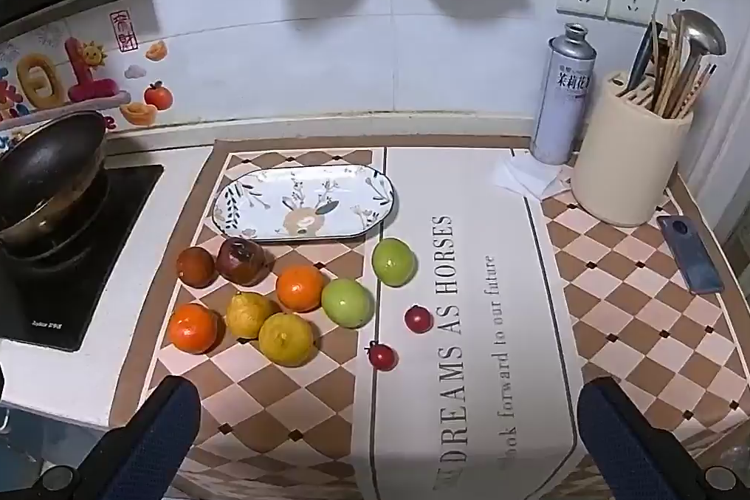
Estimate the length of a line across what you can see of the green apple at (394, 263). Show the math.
Physical size: about 6.1 cm
Edges: (376, 245), (410, 278)
Apparent size = sqrt((410 - 376)^2 + (278 - 245)^2) = 47 px
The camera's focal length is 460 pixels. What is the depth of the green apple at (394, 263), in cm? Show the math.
Depth = focal length * physical size / apparent size = 460 * 6.1 / 47 = 59.7 cm
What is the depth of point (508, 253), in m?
0.629
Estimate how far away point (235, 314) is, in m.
0.518
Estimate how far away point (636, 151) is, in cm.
55.9
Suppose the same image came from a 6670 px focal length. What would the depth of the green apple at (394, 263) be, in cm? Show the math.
Depth = focal length * physical size / apparent size = 6670 * 6.1 / 47 = 865.7 cm
